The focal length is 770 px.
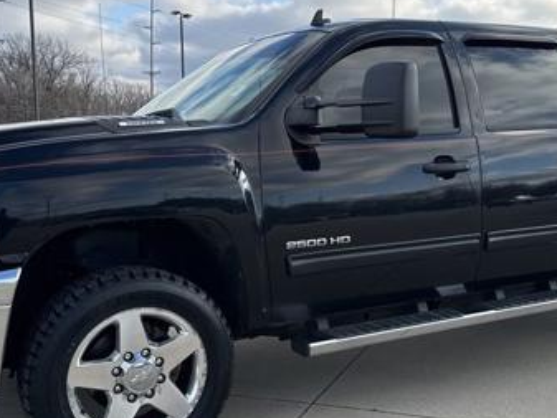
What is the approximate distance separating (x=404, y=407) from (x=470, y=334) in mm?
1609

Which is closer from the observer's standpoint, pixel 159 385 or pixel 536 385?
pixel 159 385

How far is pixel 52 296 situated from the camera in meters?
3.45

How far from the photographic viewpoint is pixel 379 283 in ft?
12.6

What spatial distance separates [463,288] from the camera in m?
4.15

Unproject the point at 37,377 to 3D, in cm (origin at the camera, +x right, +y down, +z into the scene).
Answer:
(-95, 66, 307)

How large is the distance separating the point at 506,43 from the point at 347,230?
162 cm

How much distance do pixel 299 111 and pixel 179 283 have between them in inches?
37.6

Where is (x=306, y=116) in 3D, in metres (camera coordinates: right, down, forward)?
(0.13, -0.42, 3.55)

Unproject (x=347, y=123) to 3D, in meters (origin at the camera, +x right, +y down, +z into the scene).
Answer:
(0.33, -0.40, 3.61)

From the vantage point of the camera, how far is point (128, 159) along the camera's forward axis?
10.7ft

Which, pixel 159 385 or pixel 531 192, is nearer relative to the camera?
pixel 159 385

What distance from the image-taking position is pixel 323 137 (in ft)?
12.0

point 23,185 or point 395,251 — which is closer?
point 23,185

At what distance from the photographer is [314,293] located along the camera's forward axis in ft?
12.1

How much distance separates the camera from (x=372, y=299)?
12.7ft

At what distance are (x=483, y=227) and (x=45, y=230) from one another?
2.22m

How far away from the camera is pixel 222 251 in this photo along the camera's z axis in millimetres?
3467

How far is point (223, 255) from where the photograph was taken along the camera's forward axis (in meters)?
3.47

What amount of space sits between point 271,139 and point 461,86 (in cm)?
121

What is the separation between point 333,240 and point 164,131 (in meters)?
0.93
